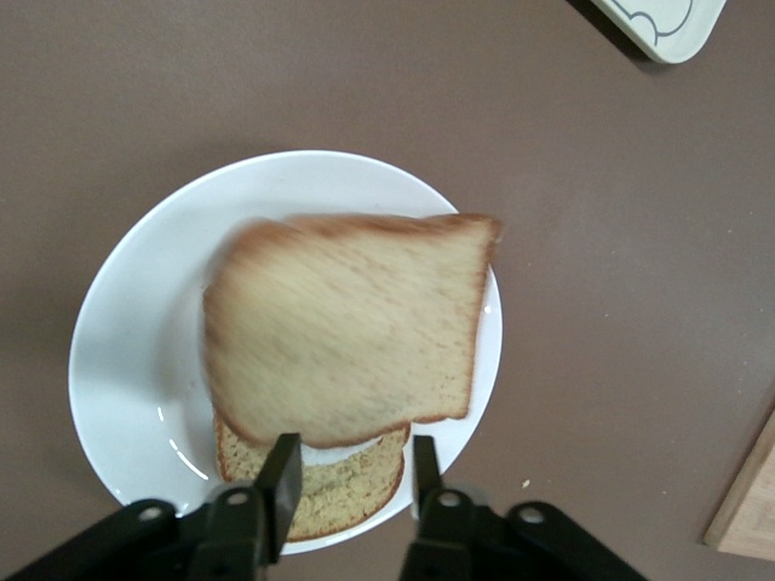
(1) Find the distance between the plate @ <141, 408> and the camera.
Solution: 22.5 centimeters
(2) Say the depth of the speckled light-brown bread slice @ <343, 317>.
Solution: 21.3 centimeters
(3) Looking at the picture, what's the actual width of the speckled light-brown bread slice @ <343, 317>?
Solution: 12.7 centimeters
